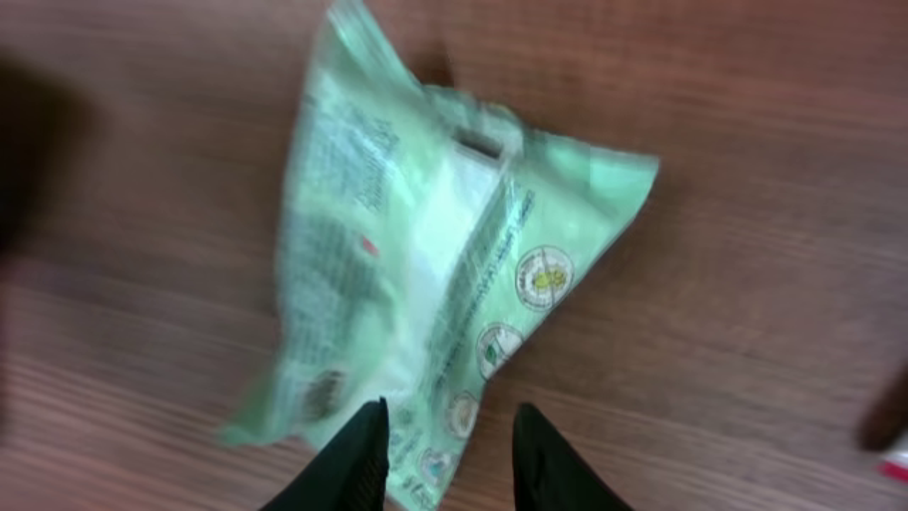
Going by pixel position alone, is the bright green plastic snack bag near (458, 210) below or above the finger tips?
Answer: Above
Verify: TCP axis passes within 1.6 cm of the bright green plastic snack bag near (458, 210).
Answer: Nope
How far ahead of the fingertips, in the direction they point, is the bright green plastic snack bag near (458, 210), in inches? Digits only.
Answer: 1.0
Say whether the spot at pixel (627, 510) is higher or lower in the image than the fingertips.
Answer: Lower
